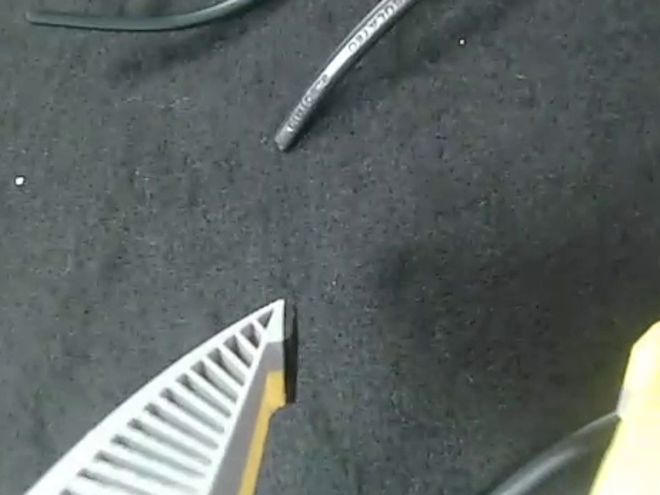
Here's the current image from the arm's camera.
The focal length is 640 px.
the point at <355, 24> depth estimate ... 170 millimeters
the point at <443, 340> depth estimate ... 156 millimeters
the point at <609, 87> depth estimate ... 144 millimeters
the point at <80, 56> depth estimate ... 206 millimeters
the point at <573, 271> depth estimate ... 146 millimeters
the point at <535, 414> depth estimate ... 147 millimeters
